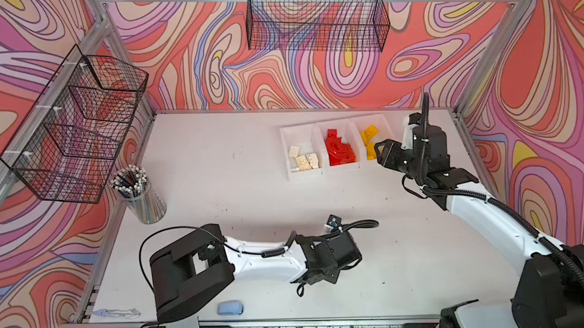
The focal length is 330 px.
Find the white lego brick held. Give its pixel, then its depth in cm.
(303, 164), 106.4 cm
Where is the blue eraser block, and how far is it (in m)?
(224, 308), 0.783 m
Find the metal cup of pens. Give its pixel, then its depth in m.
(131, 183), 0.852 m
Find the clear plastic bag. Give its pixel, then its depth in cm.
(130, 313), 78.3 cm
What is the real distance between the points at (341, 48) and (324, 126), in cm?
27.3
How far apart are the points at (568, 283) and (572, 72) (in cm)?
55.8
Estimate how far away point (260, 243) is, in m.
0.54
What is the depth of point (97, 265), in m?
0.91
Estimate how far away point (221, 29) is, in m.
1.04
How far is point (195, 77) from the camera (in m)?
1.18
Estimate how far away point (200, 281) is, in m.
0.44
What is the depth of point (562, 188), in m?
0.81
